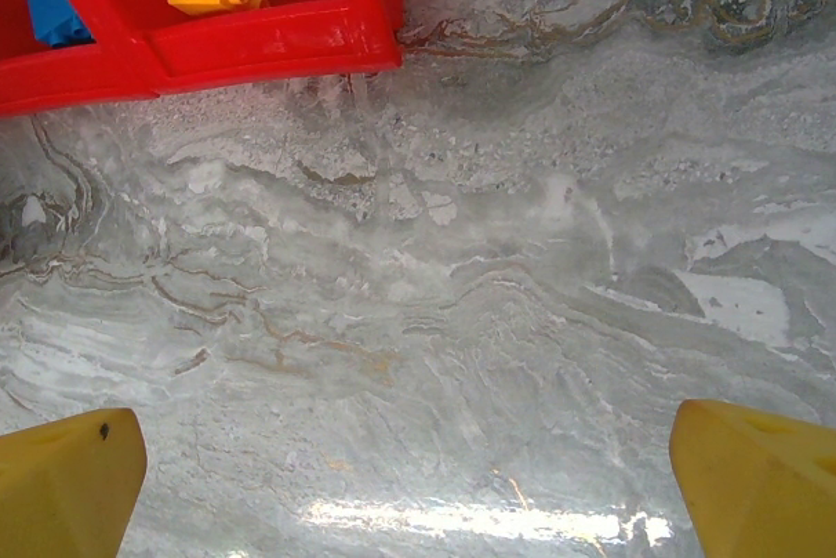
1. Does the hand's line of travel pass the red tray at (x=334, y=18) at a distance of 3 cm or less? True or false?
False.
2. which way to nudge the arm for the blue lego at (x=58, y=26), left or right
Left.
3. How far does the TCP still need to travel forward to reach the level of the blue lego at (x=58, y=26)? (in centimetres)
21.6 cm.
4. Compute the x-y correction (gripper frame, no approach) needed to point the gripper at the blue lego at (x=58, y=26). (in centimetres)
Left: 17.3 cm and up: 4.9 cm.
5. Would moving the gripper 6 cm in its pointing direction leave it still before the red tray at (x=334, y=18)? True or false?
True.
